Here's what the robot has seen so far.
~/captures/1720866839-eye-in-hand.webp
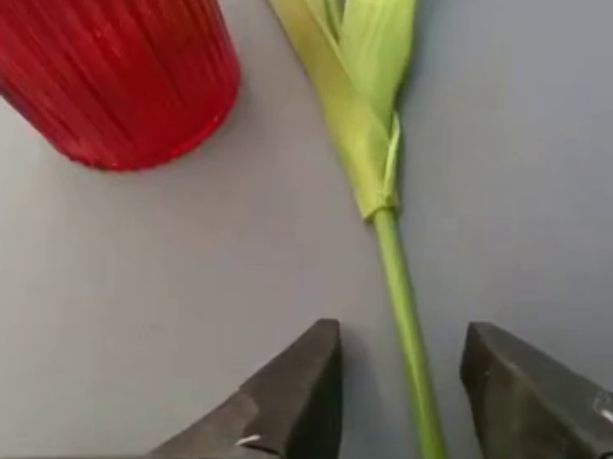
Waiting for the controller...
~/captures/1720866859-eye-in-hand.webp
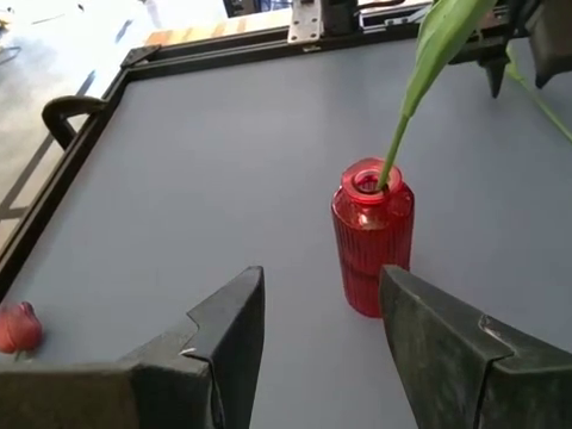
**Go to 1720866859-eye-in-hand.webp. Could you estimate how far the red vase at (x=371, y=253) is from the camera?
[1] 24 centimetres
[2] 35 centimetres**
[1]

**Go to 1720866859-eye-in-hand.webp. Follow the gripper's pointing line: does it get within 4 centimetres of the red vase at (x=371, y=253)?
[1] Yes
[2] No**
[2]

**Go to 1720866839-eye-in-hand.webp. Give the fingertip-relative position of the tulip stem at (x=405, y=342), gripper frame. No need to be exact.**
left by 0 centimetres, up by 1 centimetre, back by 1 centimetre

